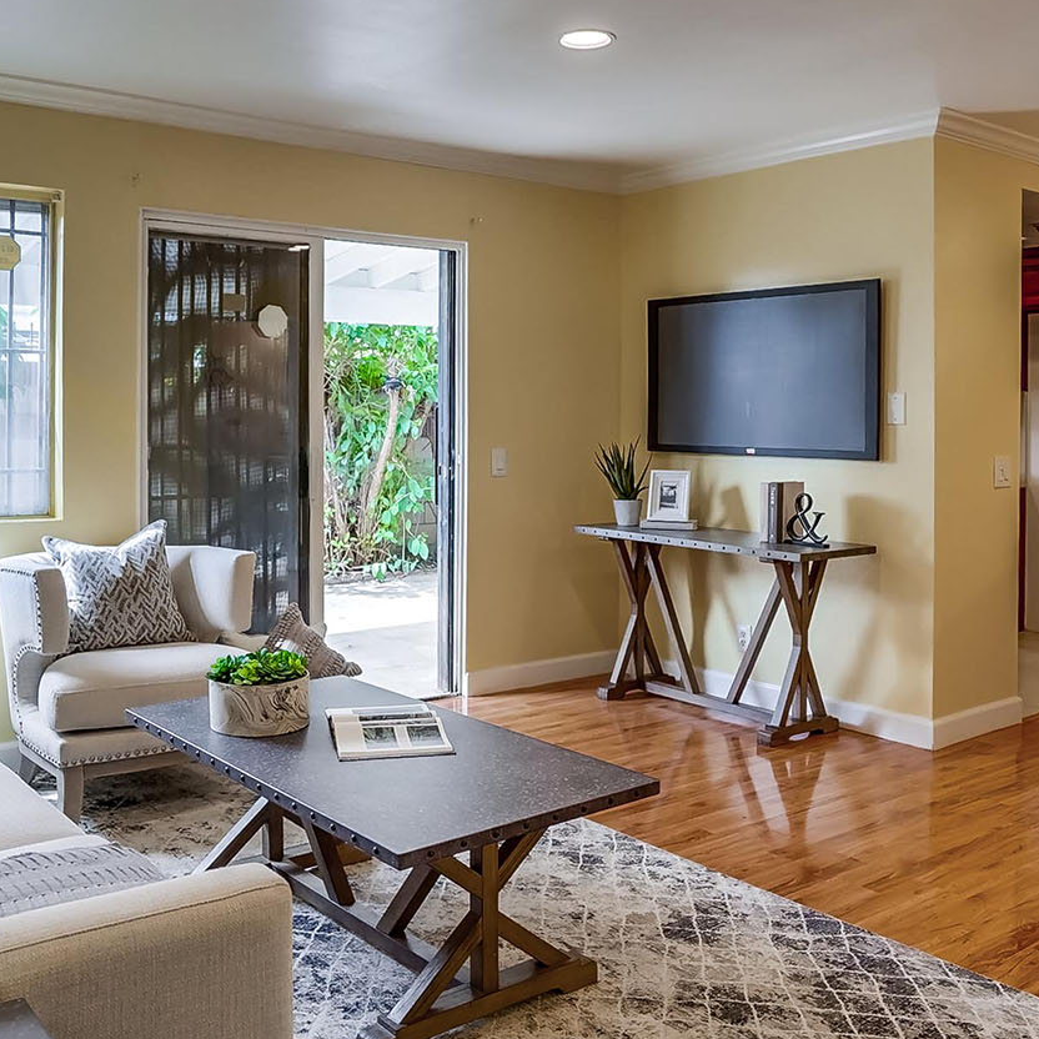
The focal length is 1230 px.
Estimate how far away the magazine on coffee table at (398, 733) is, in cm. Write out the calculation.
Edges: (331, 735), (445, 731)
Real size: about 28.1 cm
Size in the image = sqrt((445 - 331)^2 + (735 - 731)^2) = 114 px
Depth = focal length * real size / size in the image = 1230 * 28.1 / 114 = 303.2 cm
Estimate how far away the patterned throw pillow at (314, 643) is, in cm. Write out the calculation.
Edges: (285, 606), (356, 676)
Real size: about 32.1 cm
Size in the image = sqrt((356 - 285)^2 + (676 - 606)^2) = 100 px
Depth = focal length * real size / size in the image = 1230 * 32.1 / 100 = 394.8 cm
